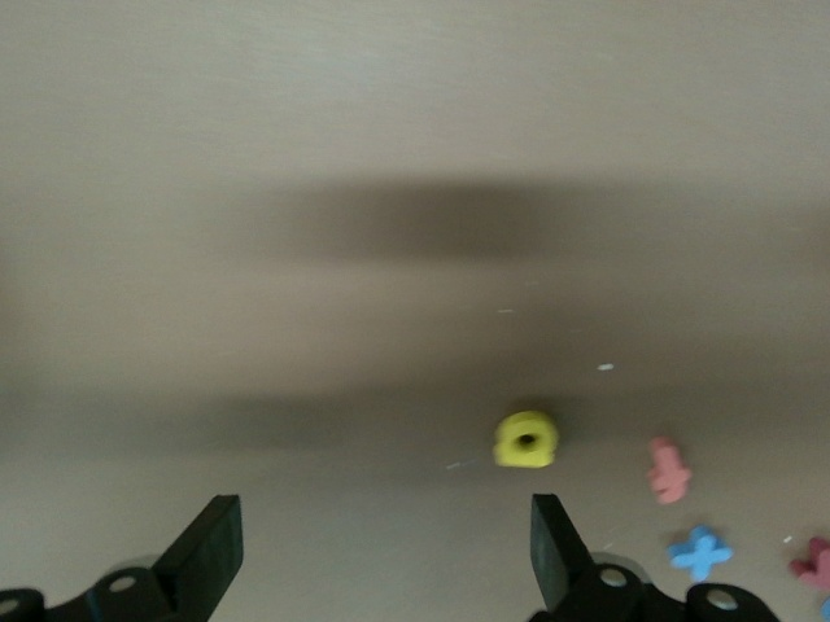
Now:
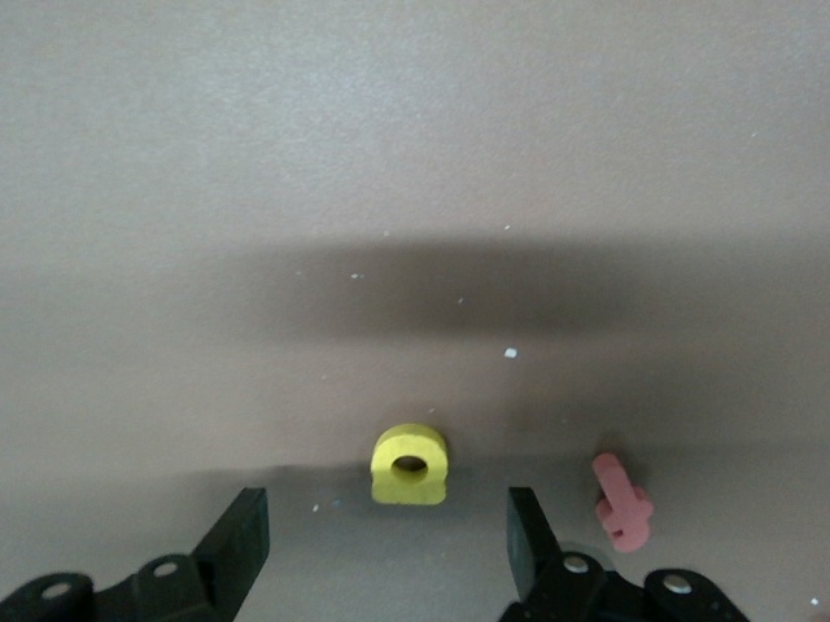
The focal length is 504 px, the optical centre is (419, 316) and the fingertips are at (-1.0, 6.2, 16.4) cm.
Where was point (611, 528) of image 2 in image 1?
[656, 487]
